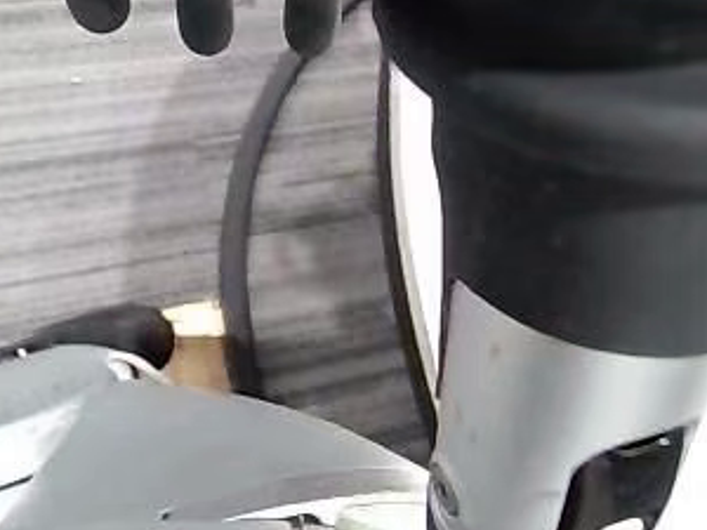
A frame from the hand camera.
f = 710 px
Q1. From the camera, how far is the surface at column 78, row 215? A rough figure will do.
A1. 56 cm

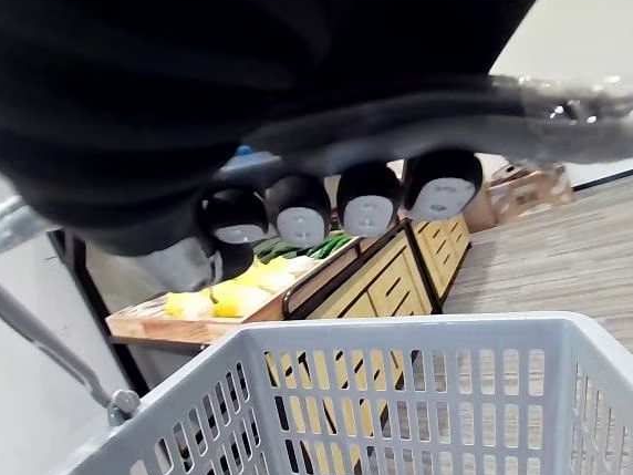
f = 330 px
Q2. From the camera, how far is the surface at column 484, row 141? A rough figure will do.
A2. 7 cm

